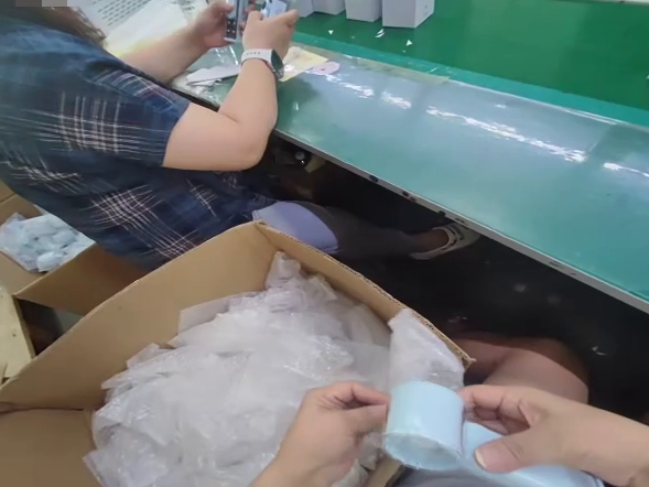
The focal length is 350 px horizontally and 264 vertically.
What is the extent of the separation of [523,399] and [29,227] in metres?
1.586

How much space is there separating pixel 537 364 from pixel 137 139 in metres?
0.683

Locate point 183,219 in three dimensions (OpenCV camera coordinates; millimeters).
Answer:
(-265, -59, 639)

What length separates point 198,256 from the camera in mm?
574

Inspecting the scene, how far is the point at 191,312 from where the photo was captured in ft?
2.220

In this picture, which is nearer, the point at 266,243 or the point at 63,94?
the point at 63,94

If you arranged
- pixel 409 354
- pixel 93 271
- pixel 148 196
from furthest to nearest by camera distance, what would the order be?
1. pixel 93 271
2. pixel 148 196
3. pixel 409 354

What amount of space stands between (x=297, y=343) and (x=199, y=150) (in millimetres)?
473

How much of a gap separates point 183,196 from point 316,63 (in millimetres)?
412

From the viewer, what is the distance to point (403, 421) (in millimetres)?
250

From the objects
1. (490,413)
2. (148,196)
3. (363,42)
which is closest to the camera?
(490,413)

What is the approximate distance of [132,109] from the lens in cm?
41.8

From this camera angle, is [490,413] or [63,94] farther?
[63,94]

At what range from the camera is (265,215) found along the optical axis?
0.723 meters

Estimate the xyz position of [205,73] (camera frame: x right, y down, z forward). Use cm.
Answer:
(-24.2, -45.0, 71.2)

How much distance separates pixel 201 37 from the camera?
686mm

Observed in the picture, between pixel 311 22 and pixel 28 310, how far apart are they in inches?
66.19

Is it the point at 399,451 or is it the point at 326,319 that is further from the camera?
the point at 326,319

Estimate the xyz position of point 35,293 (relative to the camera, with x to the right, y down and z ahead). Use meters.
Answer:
(-0.880, 0.202, 0.999)

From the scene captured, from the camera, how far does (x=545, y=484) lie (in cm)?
23.4

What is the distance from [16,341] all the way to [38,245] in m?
0.464

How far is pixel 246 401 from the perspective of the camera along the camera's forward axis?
0.561 m

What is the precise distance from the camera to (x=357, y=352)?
0.655 metres
